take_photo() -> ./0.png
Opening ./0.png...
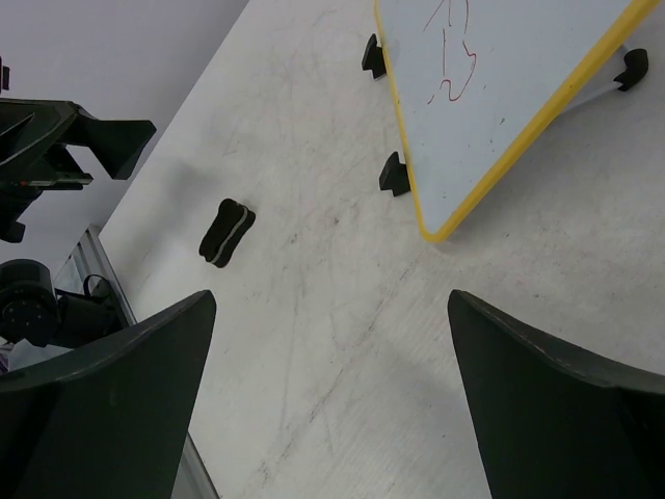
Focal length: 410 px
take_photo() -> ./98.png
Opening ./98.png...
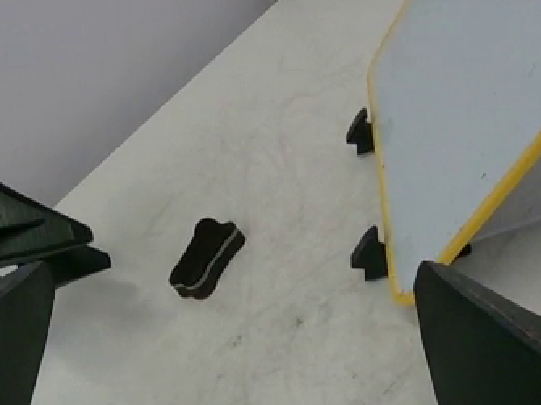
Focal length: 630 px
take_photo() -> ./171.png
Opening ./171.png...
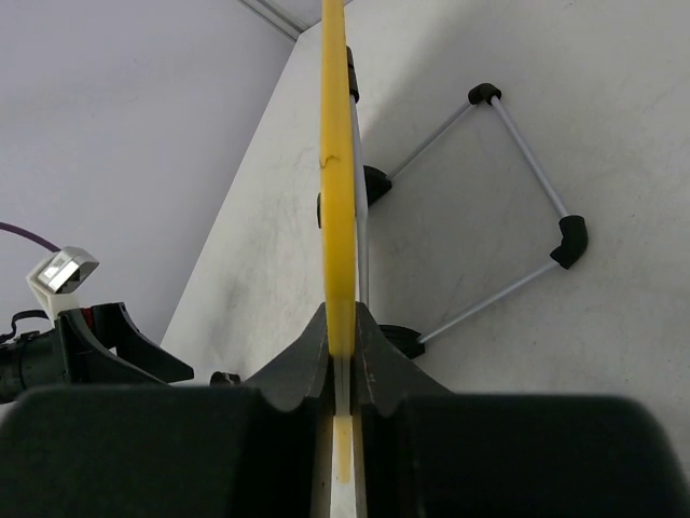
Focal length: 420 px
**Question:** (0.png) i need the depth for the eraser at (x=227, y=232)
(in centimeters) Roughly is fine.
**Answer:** roughly 43 cm

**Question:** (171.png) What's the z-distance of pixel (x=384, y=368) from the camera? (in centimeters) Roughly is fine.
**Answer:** roughly 9 cm

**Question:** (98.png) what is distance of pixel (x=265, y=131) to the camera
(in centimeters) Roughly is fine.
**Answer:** roughly 67 cm

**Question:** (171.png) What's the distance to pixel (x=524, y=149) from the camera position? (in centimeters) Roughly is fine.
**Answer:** roughly 25 cm

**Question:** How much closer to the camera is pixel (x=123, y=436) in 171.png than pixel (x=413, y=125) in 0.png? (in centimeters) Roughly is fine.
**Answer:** 27 cm

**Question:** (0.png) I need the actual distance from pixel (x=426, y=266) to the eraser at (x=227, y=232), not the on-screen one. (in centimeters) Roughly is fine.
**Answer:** roughly 23 cm

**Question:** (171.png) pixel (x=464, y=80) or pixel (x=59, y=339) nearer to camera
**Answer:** pixel (x=464, y=80)

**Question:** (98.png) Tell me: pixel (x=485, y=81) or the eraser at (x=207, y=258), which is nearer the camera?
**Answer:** pixel (x=485, y=81)

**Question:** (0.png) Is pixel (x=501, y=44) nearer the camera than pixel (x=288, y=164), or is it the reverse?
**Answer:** pixel (x=501, y=44)

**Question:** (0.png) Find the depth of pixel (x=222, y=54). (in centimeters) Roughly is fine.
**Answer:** roughly 69 cm

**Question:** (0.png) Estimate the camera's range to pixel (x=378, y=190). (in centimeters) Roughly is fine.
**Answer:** roughly 35 cm

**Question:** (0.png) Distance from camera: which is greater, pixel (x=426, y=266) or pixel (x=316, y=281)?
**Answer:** pixel (x=316, y=281)

